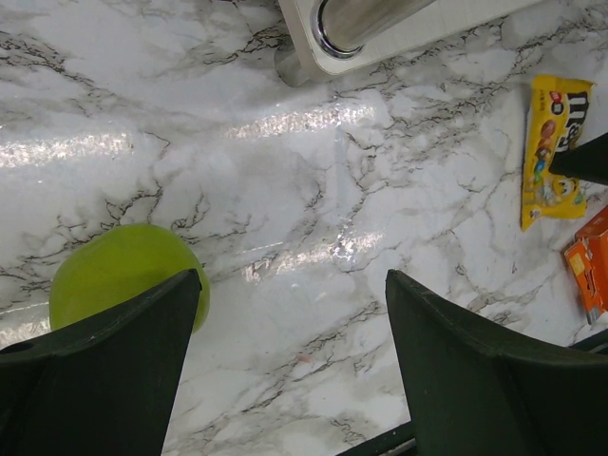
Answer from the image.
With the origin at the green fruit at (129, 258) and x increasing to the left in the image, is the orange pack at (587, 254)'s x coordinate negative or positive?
negative
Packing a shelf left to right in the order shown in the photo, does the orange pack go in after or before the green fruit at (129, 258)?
after
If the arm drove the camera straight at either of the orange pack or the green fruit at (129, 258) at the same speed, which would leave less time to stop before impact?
the green fruit
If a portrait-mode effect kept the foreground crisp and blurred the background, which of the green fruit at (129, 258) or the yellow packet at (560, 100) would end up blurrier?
the yellow packet
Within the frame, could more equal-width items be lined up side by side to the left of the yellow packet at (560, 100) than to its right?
yes
